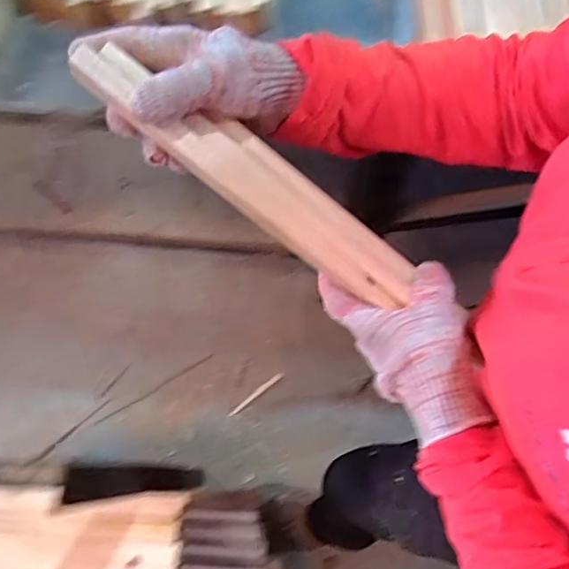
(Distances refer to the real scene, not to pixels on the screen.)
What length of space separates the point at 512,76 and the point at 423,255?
932 millimetres

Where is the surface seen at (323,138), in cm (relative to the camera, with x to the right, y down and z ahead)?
(2.9, -10.7, 37.2)

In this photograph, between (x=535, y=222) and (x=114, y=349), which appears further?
(x=114, y=349)

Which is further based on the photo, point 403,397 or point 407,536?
point 407,536

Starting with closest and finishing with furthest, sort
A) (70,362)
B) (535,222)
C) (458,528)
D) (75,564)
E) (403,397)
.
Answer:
(535,222), (458,528), (403,397), (75,564), (70,362)

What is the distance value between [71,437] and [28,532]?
20.68 inches

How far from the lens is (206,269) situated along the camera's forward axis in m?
1.328

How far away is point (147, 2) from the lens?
0.661 m

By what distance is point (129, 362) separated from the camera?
1.266m

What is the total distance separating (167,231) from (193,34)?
1158 millimetres

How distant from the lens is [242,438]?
3.939 ft

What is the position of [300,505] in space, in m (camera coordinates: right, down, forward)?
(0.035, 0.472, 1.096)

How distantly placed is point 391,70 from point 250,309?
3.265ft

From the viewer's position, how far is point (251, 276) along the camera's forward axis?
1.329m

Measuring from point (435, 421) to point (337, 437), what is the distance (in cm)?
89.0

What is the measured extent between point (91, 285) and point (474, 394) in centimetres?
112.1

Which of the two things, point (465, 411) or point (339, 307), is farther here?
point (339, 307)

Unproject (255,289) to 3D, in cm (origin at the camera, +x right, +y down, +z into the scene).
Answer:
(-7.5, 1.2, 132.5)

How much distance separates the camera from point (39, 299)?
1.253 m

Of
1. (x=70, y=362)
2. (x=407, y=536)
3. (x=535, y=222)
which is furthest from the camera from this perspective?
(x=70, y=362)

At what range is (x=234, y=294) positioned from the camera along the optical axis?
1321 mm

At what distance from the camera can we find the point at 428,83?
363 millimetres

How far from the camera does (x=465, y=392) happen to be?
352mm
